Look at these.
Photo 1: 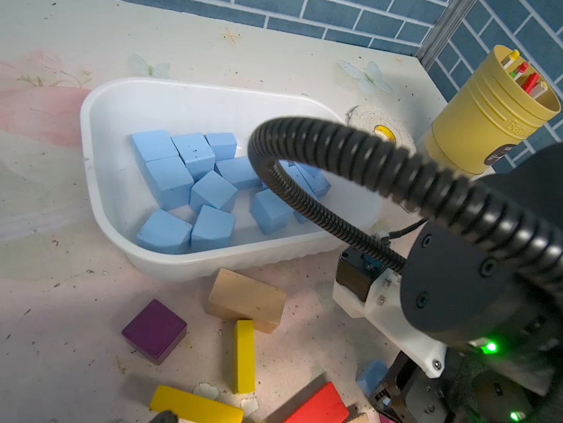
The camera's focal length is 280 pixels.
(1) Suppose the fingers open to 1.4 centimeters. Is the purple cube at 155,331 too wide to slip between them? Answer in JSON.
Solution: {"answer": true}
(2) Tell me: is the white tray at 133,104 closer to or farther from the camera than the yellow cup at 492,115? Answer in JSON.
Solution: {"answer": "closer"}
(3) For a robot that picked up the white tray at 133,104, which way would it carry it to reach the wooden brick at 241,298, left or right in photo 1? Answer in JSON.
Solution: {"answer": "right"}
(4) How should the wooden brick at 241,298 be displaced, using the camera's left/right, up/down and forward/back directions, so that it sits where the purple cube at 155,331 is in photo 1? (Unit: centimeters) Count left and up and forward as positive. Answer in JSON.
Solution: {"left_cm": 5.1, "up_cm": -1.6, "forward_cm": -3.2}
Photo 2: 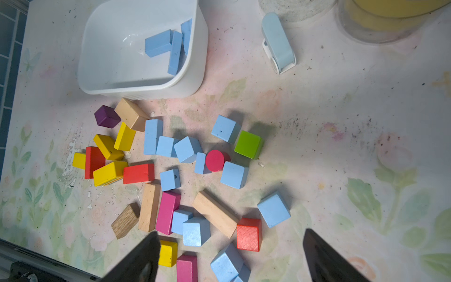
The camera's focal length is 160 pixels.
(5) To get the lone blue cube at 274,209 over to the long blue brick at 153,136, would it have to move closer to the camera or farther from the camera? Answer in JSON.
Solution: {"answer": "farther"}
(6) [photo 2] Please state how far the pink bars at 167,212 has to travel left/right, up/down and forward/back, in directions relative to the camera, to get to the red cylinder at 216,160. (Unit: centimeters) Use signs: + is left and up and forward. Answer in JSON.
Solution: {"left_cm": -8.5, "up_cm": 8.3, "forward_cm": -3.5}
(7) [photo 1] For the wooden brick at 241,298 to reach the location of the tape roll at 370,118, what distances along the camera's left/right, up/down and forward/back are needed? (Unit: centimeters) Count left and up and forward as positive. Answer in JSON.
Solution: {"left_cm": -14.8, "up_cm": 23.8, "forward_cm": 23.0}
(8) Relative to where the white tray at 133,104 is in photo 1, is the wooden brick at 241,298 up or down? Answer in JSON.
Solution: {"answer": "down"}
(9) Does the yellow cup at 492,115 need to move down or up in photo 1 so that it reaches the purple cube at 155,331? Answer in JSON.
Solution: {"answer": "down"}
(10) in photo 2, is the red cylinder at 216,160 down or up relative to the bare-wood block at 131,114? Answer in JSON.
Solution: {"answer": "down"}
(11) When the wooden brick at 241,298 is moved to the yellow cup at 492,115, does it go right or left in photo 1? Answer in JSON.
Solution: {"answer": "right"}
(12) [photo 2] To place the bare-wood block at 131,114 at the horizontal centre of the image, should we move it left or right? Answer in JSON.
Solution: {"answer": "right"}
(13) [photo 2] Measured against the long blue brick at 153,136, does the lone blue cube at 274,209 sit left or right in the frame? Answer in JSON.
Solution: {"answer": "right"}
